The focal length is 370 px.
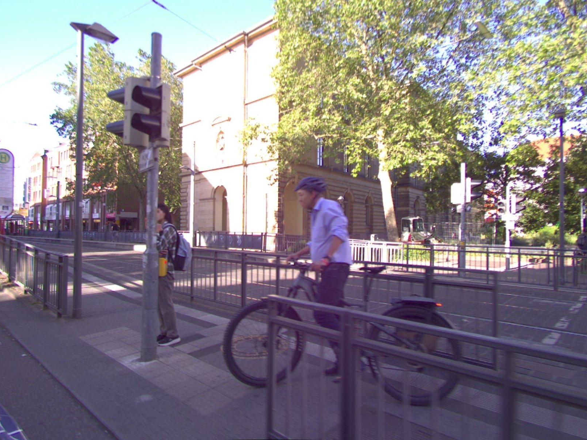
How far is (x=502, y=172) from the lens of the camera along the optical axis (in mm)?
23961

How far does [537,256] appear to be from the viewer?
901 centimetres

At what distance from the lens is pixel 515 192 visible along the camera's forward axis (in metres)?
22.8

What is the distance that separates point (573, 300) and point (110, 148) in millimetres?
45298

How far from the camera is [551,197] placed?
77.1 feet

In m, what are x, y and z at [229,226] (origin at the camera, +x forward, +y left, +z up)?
(28.35, 5.02, -0.47)

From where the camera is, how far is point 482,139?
22134 mm

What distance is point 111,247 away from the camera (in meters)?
24.5

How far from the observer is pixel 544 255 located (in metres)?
9.00

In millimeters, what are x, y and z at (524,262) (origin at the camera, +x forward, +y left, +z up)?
(9256, -5628, -1009)

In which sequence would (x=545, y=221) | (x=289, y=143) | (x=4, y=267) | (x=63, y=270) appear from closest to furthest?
(x=4, y=267), (x=63, y=270), (x=289, y=143), (x=545, y=221)

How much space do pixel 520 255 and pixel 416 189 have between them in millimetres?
33843

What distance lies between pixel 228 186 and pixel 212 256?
12457mm

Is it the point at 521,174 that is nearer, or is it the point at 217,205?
the point at 521,174

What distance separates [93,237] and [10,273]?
27.8 metres

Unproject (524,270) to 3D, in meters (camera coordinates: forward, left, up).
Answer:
(9.29, -5.64, -1.21)

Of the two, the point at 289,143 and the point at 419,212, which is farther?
the point at 419,212

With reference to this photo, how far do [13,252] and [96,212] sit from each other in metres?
55.8

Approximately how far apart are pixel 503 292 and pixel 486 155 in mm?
19748

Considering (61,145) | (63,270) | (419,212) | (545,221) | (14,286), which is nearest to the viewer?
(14,286)

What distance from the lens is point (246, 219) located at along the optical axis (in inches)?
1083

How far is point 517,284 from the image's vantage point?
9.67 metres

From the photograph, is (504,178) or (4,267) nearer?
(4,267)
